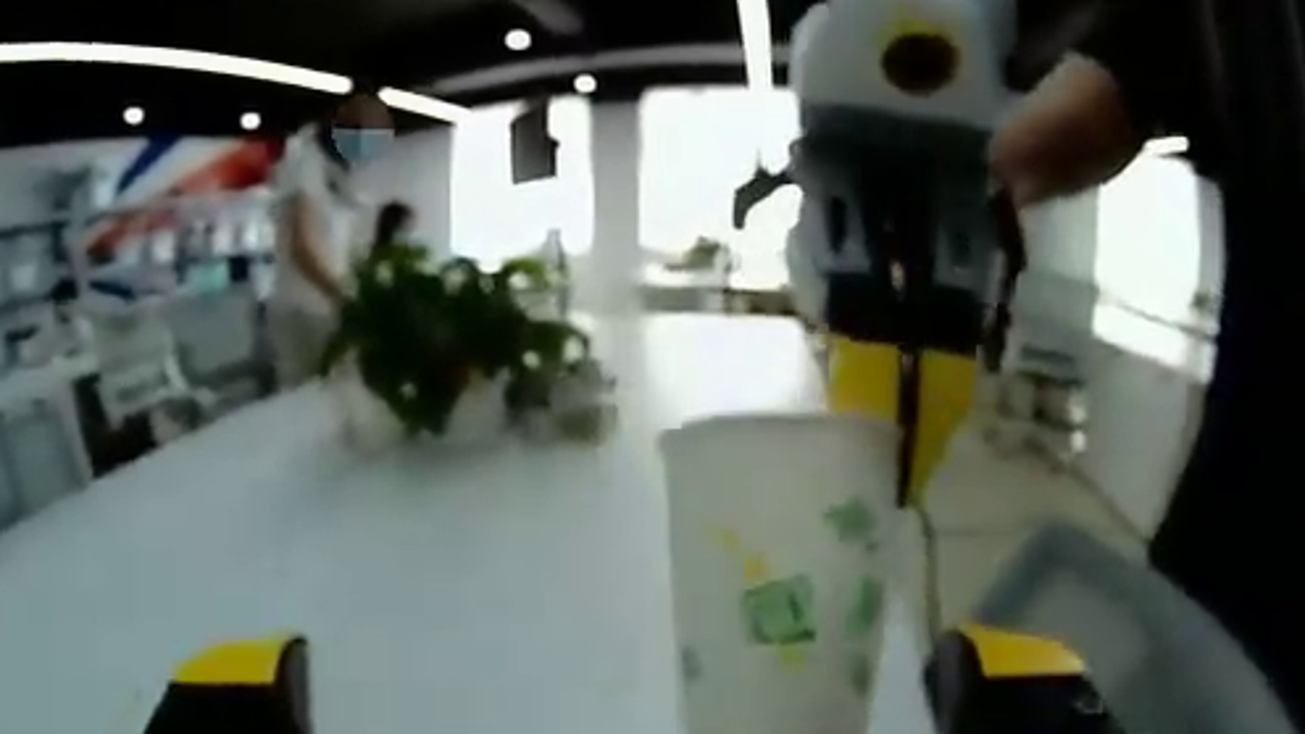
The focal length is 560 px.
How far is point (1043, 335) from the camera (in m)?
2.116
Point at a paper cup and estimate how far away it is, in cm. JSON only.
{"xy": [780, 503], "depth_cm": 12.1}
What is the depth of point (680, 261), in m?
4.075
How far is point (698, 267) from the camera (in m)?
3.997
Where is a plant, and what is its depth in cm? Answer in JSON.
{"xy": [430, 332], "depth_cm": 68.0}
